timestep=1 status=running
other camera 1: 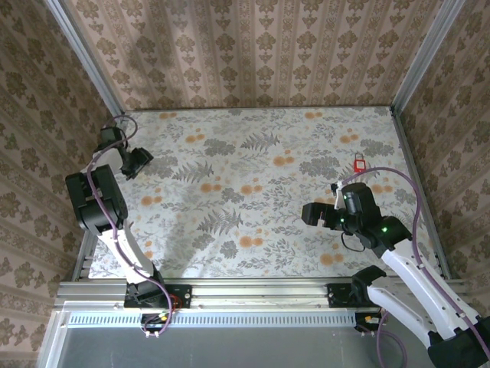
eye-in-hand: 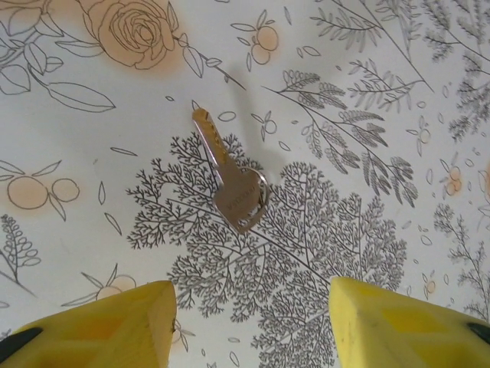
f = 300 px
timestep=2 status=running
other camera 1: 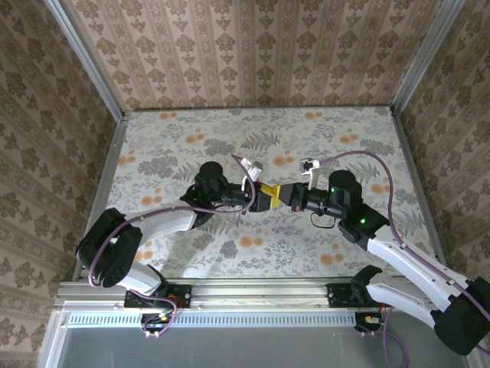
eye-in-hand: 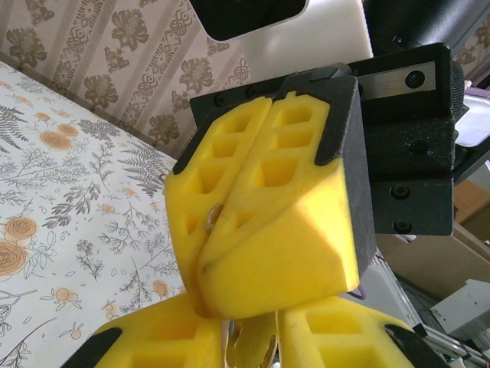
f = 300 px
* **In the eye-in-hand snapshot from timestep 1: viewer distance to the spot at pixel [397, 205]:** 166mm
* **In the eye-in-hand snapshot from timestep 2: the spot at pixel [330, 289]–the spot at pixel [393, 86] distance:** 81mm
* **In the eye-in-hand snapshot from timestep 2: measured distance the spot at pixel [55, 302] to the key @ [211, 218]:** 293mm
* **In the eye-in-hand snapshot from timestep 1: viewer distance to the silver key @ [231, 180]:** 124mm
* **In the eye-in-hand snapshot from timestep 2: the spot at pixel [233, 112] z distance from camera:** 100mm
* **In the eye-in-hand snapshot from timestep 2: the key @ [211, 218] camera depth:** 67mm
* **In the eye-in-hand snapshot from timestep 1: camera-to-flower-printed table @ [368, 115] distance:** 150mm
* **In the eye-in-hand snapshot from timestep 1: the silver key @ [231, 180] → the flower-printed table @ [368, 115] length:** 80mm
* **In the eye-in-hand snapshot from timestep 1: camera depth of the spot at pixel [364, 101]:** 148mm
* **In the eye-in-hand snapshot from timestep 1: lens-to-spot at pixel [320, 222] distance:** 146mm
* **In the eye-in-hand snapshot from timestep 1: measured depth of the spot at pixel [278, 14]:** 125mm
